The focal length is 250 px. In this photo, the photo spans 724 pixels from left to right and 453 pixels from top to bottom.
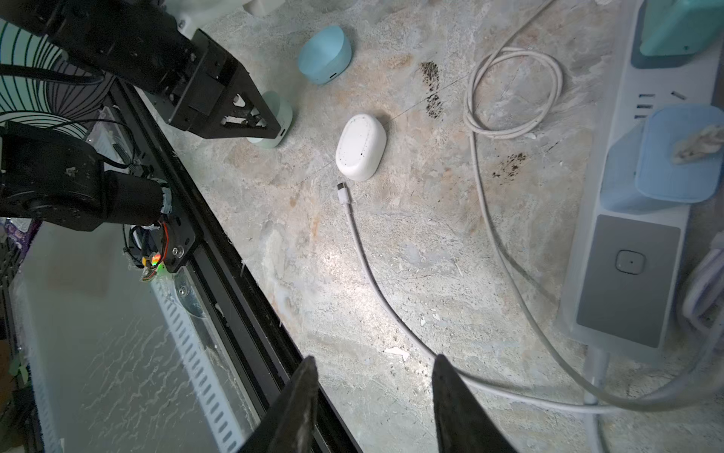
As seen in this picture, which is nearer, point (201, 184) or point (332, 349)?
point (332, 349)

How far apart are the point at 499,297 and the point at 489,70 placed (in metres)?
0.183

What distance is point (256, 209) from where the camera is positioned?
313mm

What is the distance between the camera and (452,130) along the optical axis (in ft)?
0.762

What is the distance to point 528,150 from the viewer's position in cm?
20.7

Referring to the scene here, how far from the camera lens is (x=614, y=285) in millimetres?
153

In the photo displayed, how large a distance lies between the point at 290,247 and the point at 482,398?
0.730 ft

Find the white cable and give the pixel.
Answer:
(360, 251)

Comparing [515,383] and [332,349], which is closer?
[515,383]

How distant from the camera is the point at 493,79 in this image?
22.4 centimetres

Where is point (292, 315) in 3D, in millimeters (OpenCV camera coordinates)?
(-83, 92, 276)

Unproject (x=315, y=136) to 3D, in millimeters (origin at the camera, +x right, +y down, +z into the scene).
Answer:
(-61, -93, 291)

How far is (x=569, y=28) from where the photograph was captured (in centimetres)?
20.6

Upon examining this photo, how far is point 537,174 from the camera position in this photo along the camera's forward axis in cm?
20.3

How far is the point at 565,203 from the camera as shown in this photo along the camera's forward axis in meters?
0.193

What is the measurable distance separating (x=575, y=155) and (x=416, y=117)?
0.434ft

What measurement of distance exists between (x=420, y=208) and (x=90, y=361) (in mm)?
579
